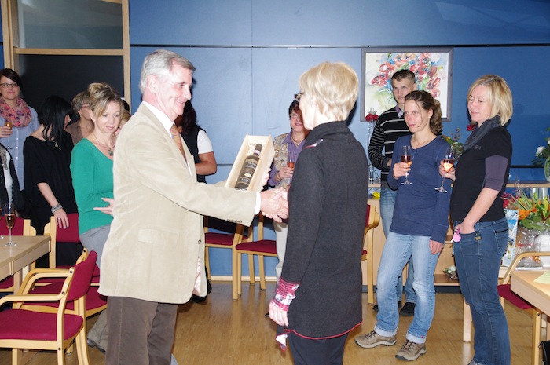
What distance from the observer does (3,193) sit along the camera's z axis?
14.0 feet

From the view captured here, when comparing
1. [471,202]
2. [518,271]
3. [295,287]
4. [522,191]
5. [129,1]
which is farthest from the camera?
[129,1]

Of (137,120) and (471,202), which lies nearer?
(137,120)

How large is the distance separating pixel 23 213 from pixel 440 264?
405cm

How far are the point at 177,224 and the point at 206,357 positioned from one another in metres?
1.80

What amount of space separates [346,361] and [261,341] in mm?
731

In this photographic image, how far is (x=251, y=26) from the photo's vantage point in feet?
18.7

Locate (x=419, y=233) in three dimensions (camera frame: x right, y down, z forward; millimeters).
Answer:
(995, 353, 3682)

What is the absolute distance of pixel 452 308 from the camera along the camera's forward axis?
498 cm

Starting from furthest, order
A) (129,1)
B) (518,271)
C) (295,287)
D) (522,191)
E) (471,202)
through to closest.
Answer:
1. (129,1)
2. (522,191)
3. (471,202)
4. (518,271)
5. (295,287)

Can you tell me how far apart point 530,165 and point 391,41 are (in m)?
1.99

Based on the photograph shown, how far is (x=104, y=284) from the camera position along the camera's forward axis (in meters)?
2.38

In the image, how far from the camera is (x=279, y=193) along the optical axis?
262 centimetres

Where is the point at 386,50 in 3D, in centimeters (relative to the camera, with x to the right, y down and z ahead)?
(118, -140, 564)

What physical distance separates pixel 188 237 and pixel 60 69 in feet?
13.5

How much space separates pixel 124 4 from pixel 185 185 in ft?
13.1

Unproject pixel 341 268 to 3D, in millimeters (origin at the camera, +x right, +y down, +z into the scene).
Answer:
(268, 346, 2152)

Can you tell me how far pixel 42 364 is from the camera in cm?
371

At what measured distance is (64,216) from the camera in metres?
4.11

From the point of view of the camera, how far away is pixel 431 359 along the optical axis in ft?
12.5

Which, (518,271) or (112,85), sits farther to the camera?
(112,85)

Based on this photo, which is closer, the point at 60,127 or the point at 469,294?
the point at 469,294

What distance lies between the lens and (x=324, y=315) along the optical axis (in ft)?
7.05
